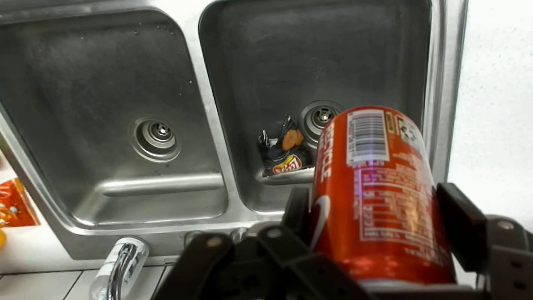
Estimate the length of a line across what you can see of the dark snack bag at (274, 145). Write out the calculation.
True size: about 9.8 cm
Edge pixels: (258, 149), (303, 140)
Size in pixels = sqrt((303 - 258)^2 + (149 - 140)^2) = 46 px
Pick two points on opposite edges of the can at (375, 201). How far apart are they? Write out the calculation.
True size: about 5.1 cm
Edge pixels: (311, 217), (434, 188)
Size in pixels = sqrt((434 - 311)^2 + (217 - 188)^2) = 126 px
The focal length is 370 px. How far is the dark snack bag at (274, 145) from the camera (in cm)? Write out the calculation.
Depth = focal length * true size / size in pixels = 370 * 9.8 / 46 = 78.8 cm
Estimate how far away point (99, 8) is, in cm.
55.6
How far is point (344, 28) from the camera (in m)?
0.68
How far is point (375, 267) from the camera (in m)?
0.12
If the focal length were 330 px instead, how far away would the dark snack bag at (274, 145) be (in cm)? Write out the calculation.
Depth = focal length * true size / size in pixels = 330 * 9.8 / 46 = 70.3 cm
